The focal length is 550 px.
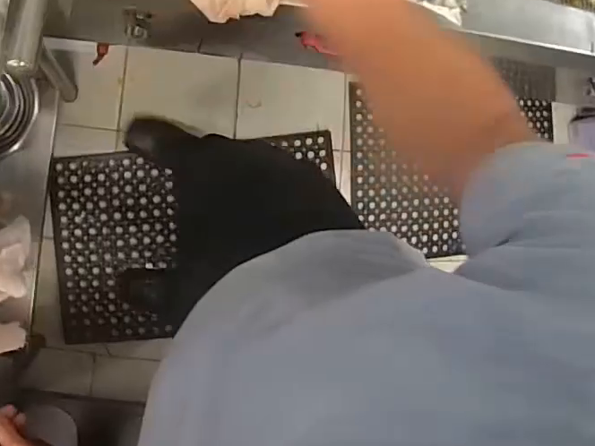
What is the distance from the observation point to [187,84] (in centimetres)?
134.2

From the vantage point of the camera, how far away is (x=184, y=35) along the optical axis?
1.223m

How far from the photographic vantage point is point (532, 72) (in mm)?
1708

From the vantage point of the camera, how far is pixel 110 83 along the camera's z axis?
1.274 meters

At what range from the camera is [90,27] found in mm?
1178
